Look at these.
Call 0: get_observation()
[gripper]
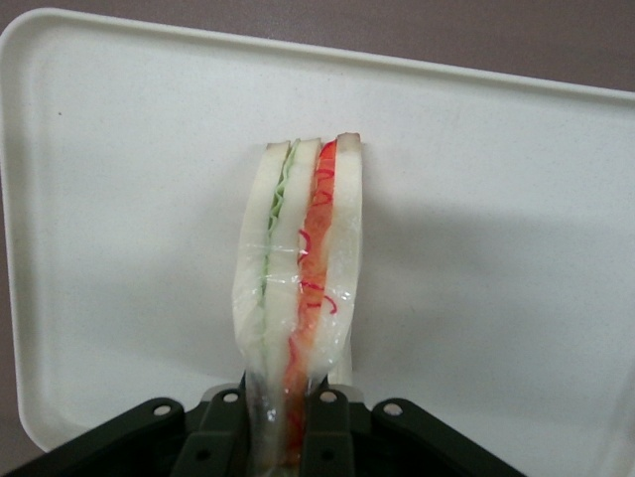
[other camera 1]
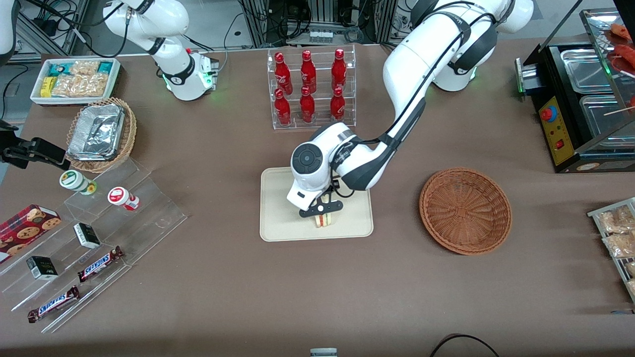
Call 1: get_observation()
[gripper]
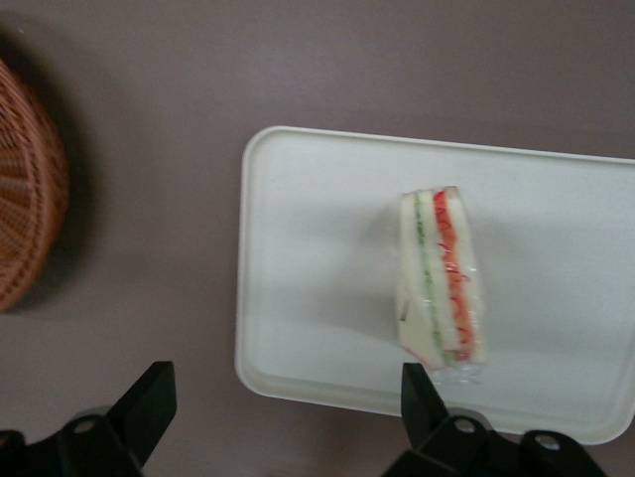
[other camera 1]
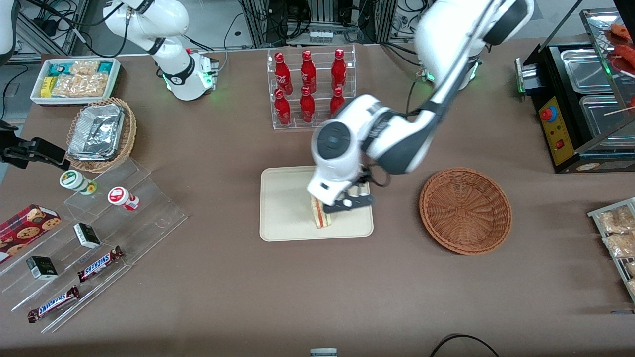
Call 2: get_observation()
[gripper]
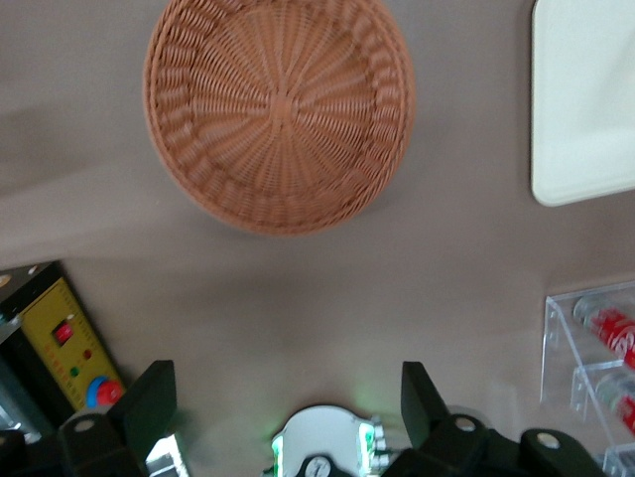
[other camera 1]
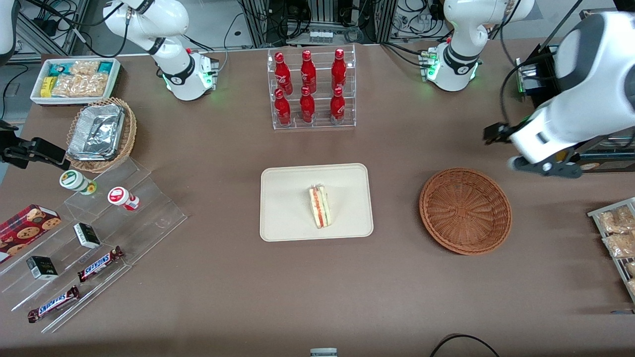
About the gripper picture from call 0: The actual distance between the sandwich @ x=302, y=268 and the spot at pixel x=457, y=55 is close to 132 mm.
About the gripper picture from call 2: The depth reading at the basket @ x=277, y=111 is 460 mm.
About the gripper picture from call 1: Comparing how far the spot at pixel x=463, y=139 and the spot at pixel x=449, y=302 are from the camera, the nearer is the spot at pixel x=449, y=302.
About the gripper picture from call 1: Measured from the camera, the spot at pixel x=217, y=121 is 337 mm away.
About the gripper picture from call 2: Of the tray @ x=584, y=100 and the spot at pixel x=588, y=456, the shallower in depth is the spot at pixel x=588, y=456.
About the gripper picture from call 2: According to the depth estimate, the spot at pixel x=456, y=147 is 492 mm from the camera.
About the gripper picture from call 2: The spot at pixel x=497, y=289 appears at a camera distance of 588 mm.
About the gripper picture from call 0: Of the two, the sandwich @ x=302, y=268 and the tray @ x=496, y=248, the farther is the tray.
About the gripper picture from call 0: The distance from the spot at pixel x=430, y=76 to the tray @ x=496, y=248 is 95 mm.
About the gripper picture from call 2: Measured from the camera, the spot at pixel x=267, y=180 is 494 mm away.
